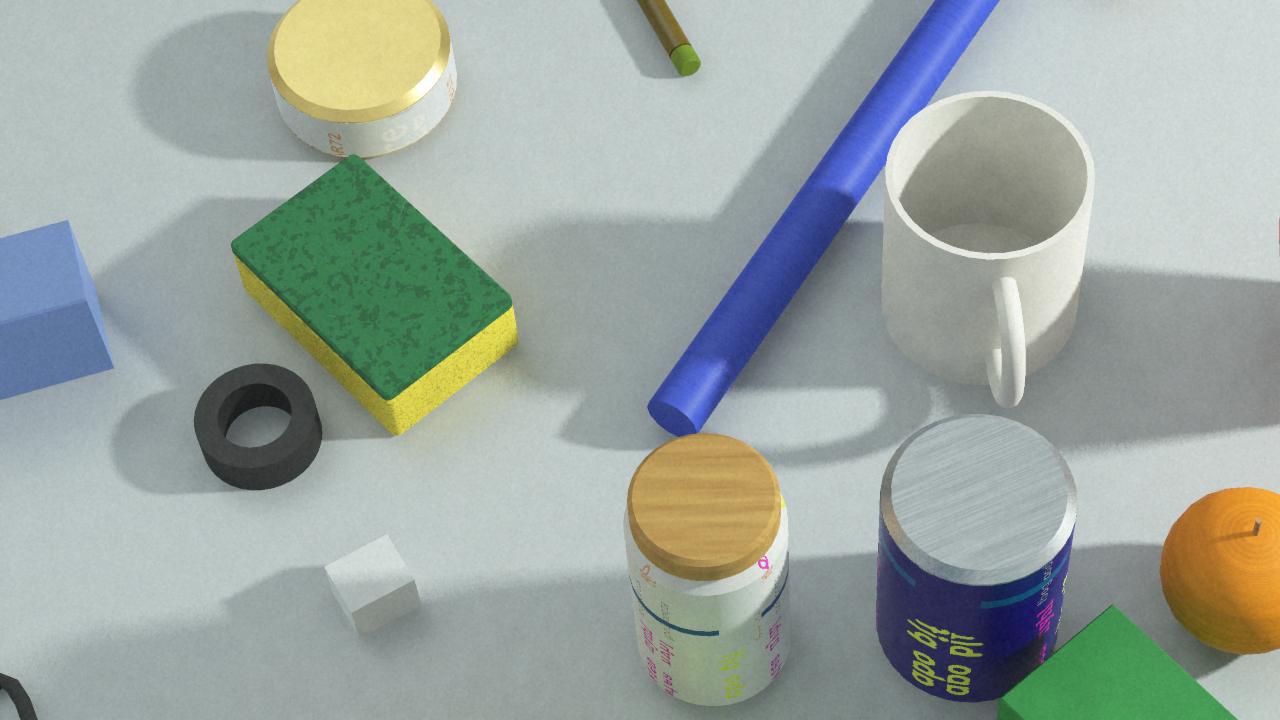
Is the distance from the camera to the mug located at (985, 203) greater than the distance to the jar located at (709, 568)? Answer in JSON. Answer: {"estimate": true}
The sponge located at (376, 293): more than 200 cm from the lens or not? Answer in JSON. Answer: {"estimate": false}
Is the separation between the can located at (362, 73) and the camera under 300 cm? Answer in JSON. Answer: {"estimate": true}
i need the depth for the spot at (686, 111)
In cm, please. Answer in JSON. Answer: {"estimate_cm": 127.5}
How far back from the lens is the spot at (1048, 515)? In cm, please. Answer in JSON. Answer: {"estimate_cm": 102.6}
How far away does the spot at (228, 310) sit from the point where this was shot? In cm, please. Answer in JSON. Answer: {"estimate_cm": 123.0}
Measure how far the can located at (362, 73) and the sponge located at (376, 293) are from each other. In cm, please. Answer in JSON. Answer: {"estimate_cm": 12.2}
